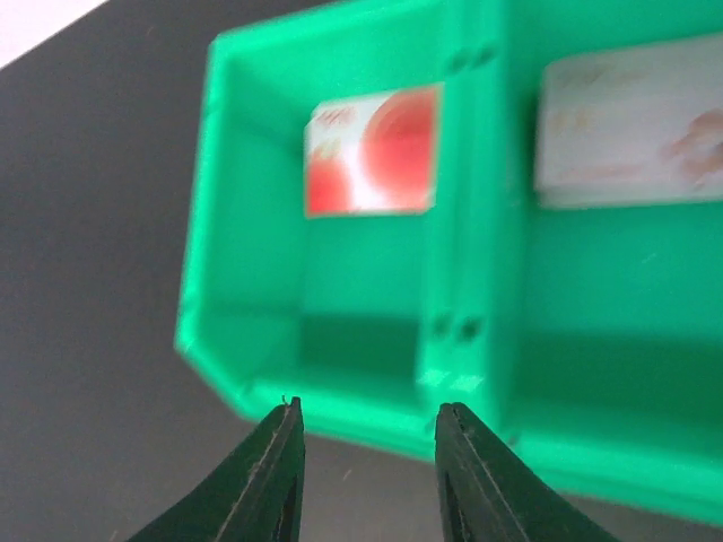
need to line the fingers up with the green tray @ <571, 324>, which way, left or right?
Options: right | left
right
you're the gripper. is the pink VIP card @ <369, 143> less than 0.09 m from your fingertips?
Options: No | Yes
No
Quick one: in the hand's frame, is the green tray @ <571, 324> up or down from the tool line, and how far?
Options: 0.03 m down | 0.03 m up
0.03 m down
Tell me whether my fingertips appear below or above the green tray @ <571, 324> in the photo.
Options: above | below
below
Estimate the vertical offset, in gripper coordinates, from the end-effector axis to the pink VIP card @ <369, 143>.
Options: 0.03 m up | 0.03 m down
0.03 m up
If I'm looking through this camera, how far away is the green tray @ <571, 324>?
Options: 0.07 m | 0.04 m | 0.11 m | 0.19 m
0.19 m
